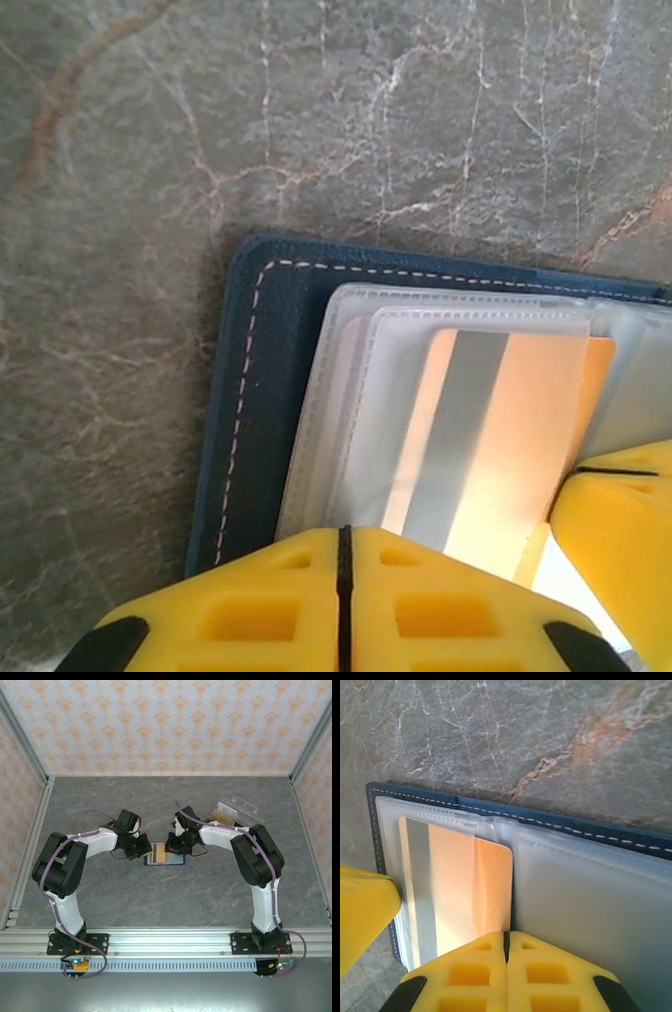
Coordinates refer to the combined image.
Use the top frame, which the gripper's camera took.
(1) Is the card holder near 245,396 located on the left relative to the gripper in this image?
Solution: yes
